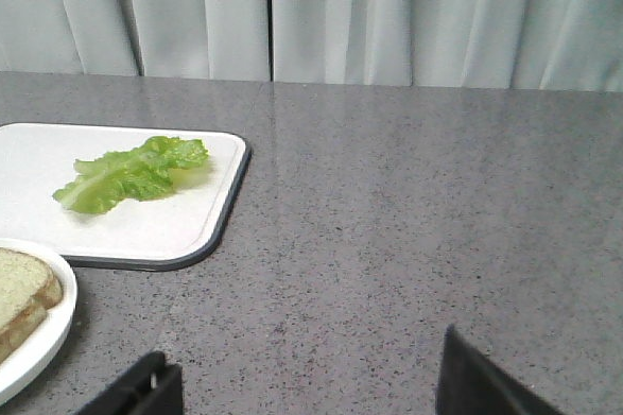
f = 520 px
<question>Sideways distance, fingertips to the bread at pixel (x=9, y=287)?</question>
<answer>21.3 centimeters left</answer>
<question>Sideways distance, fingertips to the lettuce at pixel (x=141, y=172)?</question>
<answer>15.8 centimeters left</answer>
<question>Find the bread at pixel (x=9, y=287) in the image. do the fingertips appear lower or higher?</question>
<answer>lower</answer>
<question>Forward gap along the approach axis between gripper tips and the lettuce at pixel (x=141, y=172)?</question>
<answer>approximately 40.5 centimeters</answer>
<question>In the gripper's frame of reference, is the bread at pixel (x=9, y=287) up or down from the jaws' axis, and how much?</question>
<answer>9.3 centimeters down</answer>
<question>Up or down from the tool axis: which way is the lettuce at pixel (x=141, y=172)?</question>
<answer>down</answer>
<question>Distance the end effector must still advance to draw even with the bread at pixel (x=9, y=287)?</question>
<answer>approximately 24.6 centimeters</answer>
